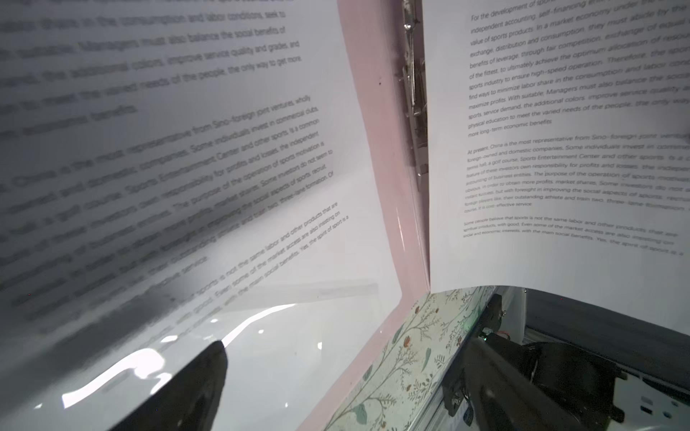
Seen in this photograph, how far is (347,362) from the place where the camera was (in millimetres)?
191

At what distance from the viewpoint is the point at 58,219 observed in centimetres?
8.4

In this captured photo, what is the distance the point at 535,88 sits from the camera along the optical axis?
0.549ft

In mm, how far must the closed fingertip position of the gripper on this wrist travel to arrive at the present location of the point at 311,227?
77

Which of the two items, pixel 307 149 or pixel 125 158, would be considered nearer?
pixel 125 158

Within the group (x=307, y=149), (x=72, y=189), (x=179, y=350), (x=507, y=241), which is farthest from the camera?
(x=507, y=241)

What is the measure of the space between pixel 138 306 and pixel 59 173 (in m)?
0.054

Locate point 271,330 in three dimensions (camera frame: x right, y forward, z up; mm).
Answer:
(-44, 144, -64)

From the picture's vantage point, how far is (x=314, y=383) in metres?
0.172

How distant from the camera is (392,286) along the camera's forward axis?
8.63 inches

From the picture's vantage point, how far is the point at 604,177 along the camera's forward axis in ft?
0.563

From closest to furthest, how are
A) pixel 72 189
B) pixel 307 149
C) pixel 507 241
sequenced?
pixel 72 189
pixel 307 149
pixel 507 241

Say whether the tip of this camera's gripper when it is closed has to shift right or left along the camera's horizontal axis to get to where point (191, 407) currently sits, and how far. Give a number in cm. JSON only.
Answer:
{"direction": "left", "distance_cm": 4.6}

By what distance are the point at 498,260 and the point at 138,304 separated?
27.4 cm

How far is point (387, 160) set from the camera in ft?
0.633

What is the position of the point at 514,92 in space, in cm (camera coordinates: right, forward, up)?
(12.2, 17.3, 8.2)

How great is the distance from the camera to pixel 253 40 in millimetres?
117

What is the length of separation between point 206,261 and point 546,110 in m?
0.234

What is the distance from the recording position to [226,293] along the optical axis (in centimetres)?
12.5

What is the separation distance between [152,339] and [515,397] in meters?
0.138

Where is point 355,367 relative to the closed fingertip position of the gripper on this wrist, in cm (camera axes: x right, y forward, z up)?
(1.0, 10.4, -6.6)

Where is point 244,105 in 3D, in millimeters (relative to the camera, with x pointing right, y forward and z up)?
(-49, 119, 51)

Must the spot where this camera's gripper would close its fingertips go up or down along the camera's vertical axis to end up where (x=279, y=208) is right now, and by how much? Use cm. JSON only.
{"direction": "up", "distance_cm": 5.4}

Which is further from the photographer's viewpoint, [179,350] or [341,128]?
[341,128]

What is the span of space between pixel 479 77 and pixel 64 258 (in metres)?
0.241

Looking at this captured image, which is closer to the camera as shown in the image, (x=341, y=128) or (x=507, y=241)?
(x=341, y=128)

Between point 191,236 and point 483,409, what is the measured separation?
0.133 metres
